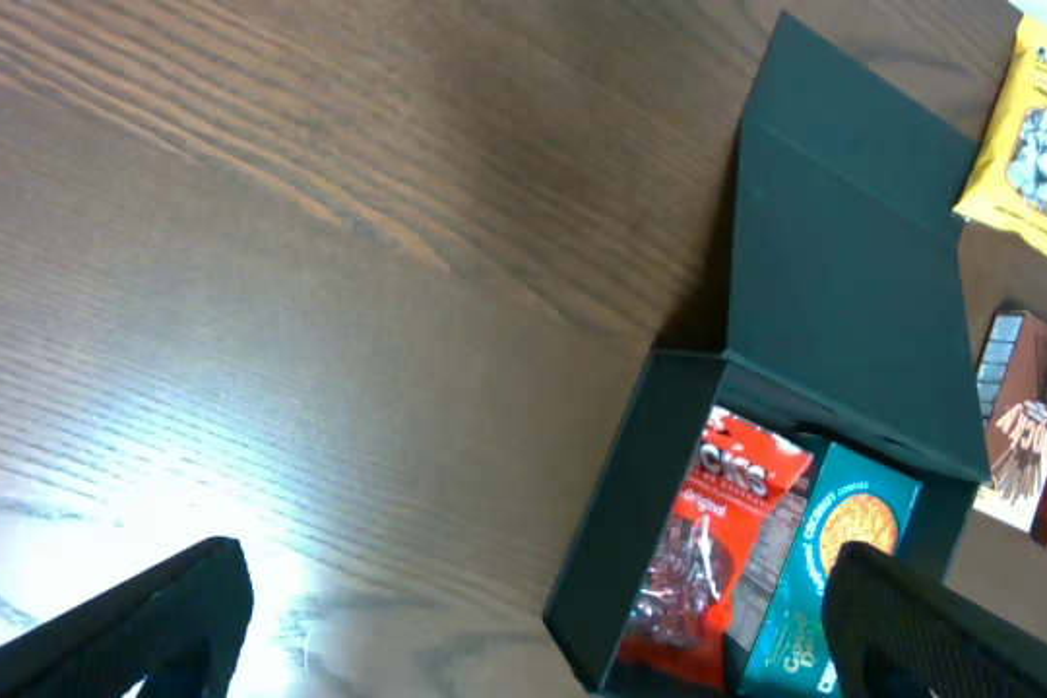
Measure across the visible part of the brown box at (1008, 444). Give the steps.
True size ≈ 14.8 cm
Endpoints: (987, 515), (1044, 324)
Size in pixels = √((1044 - 987)² + (515 - 324)²) = 199 px
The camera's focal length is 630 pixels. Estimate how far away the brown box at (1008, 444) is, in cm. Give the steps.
Depth = focal length × true size / size in pixels = 630 × 14.8 / 199 = 46.9 cm
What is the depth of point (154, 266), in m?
0.317
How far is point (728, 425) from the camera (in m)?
0.397
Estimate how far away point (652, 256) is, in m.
0.395
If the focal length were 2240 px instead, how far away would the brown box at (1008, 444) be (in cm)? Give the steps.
Depth = focal length × true size / size in pixels = 2240 × 14.8 / 199 = 166.6 cm
